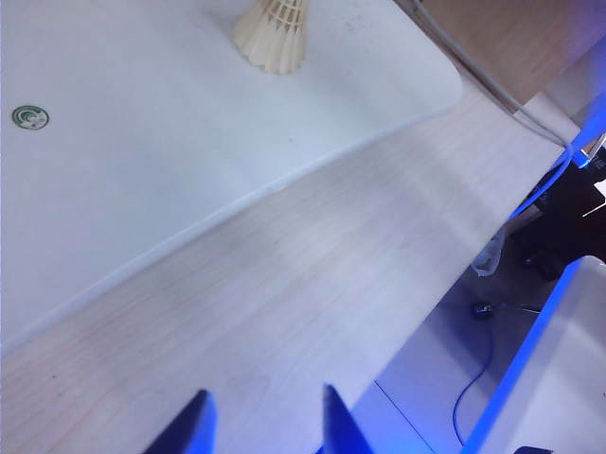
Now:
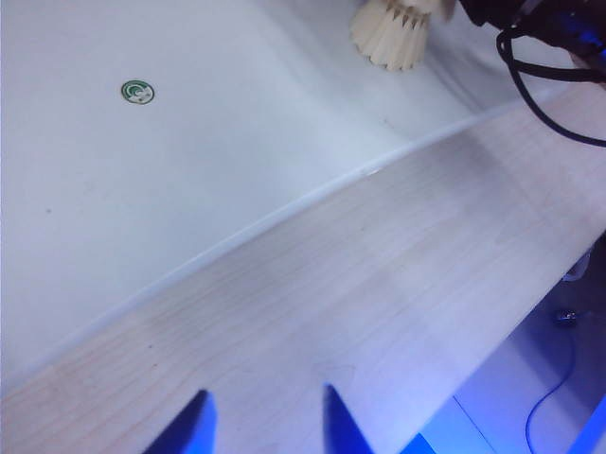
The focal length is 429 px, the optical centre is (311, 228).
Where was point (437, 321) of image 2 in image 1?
[348, 325]
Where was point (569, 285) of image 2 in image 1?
[484, 279]
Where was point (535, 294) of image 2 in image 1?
[436, 293]
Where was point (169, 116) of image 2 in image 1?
[65, 141]
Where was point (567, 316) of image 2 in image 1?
[484, 309]
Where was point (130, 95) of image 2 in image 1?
[22, 120]
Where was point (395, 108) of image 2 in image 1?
[299, 127]
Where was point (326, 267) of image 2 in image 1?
[239, 282]
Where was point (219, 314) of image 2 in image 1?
[128, 337]
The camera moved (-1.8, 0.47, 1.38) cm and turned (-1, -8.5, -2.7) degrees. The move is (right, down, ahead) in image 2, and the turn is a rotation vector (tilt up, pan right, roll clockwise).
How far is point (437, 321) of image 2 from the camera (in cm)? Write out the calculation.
Same point in image 1: (348, 325)
Lens distortion: small
With the camera's turn undone = (348, 325) rotated by (1, 8.5, 2.7) degrees = (409, 323)
Shift in x = 409 - 437 = -28 px
Pixels from centre = 409 - 311 = 98 px
Depth = (focal length × move right - pixels from centre × move ahead) / shift = (429 × (-1.8) - 98 × 1.38) / (-28) = (-772.2 - 135.24) / (-28) = -907.44 / (-28) = 32.4 cm
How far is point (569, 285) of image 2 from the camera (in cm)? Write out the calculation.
Same point in image 1: (484, 279)
Lens distortion: small
With the camera's turn undone = (484, 279) rotated by (1, 8.5, 2.7) degrees = (560, 285)
Shift in x = 560 - 569 = -9 px, too small to triangulate
Depth by eye ≈ 140.0 cm
